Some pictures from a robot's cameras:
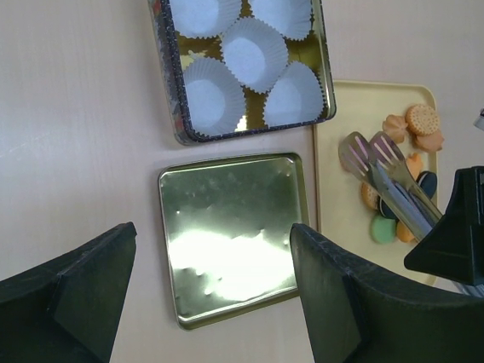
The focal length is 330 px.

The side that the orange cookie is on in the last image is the right.
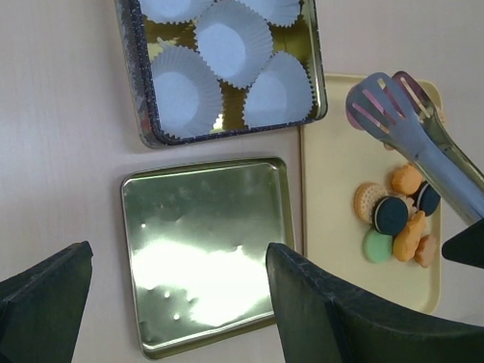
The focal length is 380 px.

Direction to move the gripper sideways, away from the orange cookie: left.
